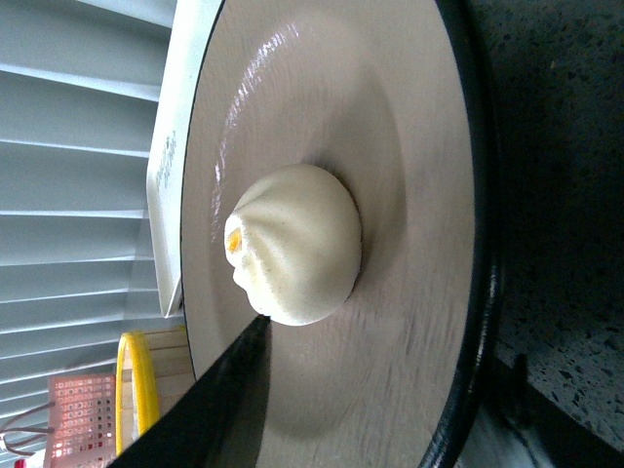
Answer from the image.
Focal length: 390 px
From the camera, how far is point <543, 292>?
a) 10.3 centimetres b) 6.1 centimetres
a)
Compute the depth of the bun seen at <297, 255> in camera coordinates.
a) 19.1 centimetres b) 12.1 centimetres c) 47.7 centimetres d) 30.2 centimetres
b)
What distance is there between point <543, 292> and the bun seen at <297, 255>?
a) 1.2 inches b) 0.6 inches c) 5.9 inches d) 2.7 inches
d)
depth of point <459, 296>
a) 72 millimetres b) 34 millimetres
a)
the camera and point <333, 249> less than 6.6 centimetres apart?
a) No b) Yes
a)
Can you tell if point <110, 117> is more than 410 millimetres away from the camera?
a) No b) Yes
b)
